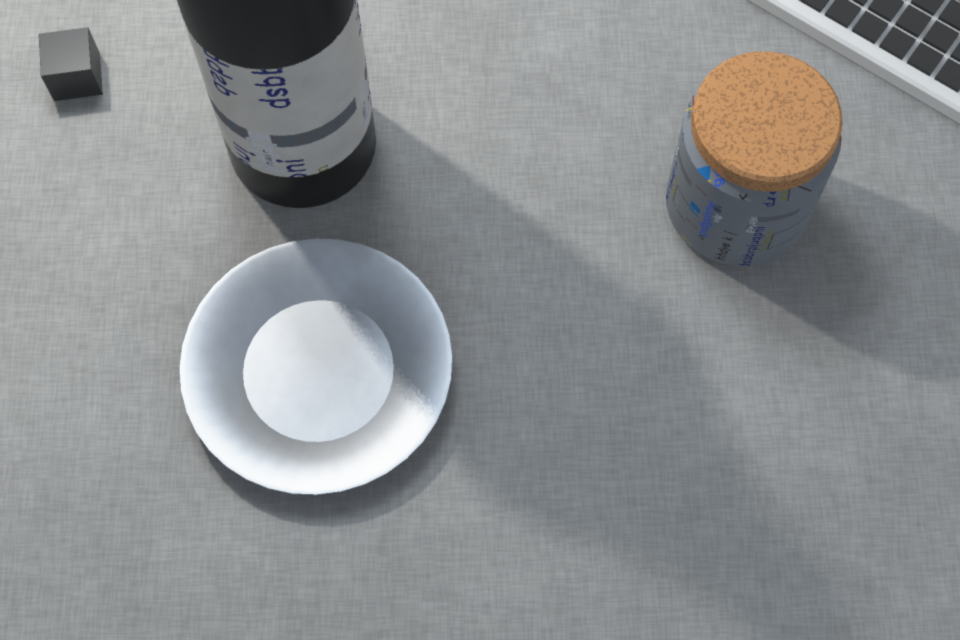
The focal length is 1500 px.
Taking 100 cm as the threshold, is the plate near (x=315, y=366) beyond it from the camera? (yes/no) no
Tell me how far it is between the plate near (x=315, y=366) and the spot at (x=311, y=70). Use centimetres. 17.6
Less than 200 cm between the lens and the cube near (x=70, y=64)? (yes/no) yes
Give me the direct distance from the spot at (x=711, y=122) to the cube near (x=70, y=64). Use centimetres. 37.8
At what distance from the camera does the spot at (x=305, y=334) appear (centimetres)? 84.5
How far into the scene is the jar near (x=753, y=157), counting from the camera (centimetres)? 77.0
